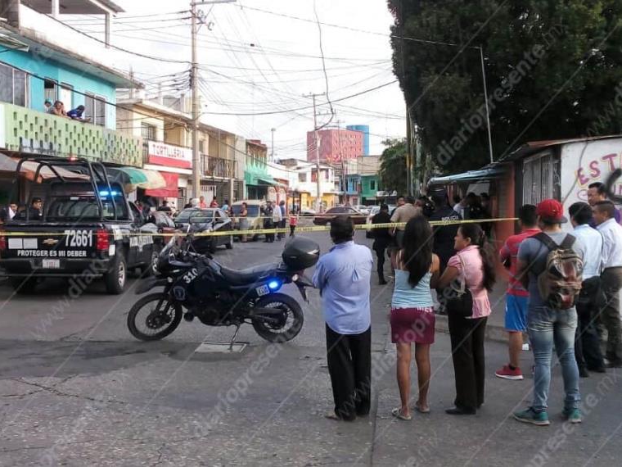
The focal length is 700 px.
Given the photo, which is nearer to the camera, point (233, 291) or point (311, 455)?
point (311, 455)

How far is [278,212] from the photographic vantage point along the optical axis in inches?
1120

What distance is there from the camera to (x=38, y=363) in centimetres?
736

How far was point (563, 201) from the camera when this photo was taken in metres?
9.68

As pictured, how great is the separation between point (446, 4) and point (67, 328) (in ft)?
37.9

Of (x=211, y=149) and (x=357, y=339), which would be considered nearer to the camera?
(x=357, y=339)

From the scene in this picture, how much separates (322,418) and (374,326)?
4279 millimetres

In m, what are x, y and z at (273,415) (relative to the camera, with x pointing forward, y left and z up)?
(5.73, 0.31, -1.49)

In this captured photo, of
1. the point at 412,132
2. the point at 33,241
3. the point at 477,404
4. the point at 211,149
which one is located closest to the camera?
the point at 477,404

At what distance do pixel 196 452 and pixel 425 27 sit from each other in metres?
13.9

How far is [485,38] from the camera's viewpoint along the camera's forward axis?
15.9 m

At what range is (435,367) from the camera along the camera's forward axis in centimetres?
754

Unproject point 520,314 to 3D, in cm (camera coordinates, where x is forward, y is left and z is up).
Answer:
(696, -203, -78)

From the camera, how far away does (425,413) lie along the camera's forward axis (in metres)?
5.86

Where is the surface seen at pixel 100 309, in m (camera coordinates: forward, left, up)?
(11.17, 3.40, -1.22)

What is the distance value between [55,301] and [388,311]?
5736 mm

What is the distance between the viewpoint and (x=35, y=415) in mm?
5551

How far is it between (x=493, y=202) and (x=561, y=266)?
36.8 feet

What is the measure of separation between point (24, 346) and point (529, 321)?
5745 mm

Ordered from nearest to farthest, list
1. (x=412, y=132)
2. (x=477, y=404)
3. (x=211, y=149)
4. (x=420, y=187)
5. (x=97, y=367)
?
(x=477, y=404), (x=97, y=367), (x=412, y=132), (x=420, y=187), (x=211, y=149)

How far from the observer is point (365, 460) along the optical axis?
15.7ft

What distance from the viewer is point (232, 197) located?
50438mm

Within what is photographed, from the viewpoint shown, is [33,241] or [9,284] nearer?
[33,241]
